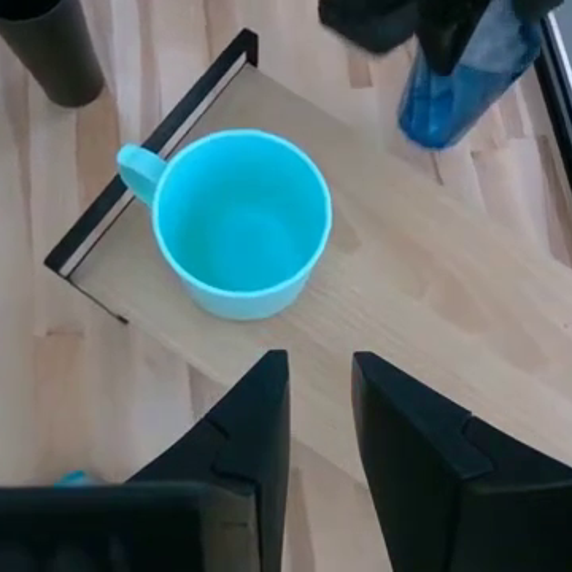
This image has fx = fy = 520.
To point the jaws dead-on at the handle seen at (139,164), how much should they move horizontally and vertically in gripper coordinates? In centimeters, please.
8.4 cm left, 2.1 cm up.
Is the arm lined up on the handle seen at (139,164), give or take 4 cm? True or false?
False.
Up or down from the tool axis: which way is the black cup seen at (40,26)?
Up.
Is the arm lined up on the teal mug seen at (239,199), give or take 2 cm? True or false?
False.
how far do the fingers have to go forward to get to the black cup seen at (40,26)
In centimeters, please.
Around 35.1 cm.
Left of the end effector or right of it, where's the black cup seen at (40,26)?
Left.
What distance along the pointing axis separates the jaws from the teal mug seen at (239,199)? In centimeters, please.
Around 21.6 cm.
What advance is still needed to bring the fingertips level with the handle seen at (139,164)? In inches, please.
Around 6.8 in.
